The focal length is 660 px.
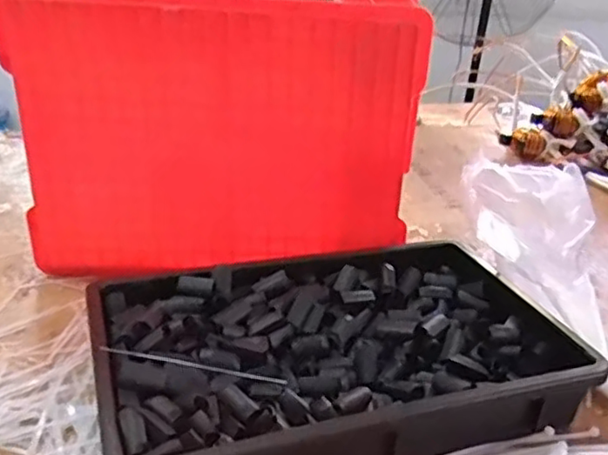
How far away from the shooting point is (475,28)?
2522 millimetres

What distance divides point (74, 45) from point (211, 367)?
12.56 inches

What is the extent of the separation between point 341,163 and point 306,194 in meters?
0.049

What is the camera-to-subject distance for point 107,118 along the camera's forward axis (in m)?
0.637

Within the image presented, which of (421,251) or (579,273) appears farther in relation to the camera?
(421,251)

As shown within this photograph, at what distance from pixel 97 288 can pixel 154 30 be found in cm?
23.3

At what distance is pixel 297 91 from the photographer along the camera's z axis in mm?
637

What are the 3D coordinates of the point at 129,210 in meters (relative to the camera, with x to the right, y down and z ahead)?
(-0.174, -0.017, 0.678)

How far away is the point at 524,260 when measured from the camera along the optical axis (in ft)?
1.663

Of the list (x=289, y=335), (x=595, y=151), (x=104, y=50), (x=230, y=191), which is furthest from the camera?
(x=595, y=151)

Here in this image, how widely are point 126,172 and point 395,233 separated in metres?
0.279

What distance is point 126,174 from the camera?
0.662 meters

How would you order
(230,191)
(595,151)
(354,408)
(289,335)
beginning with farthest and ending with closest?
(595,151), (230,191), (289,335), (354,408)

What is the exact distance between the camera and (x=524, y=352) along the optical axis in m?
0.541

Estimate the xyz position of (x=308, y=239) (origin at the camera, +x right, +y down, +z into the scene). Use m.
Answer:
(0.005, 0.013, 0.700)

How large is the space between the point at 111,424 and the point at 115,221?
30.1 cm

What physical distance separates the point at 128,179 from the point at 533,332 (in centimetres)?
40.8

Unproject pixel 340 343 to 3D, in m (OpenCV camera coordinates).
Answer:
(0.031, 0.098, 0.554)

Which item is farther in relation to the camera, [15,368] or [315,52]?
[315,52]

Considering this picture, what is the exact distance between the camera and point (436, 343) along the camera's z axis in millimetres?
558

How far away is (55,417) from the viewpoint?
50.7cm

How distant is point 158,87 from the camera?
0.630 meters

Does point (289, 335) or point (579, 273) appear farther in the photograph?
point (289, 335)
